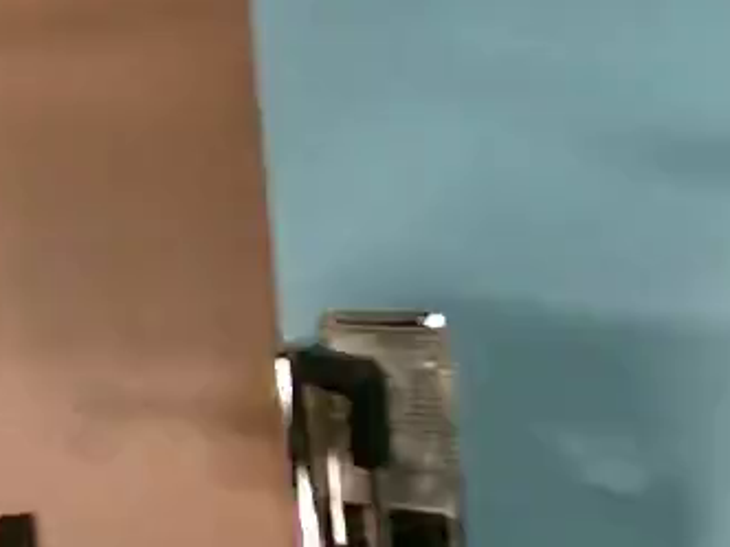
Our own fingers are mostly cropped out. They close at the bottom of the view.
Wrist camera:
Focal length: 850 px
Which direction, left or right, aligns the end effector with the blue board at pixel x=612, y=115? Right, as far as I can tell.
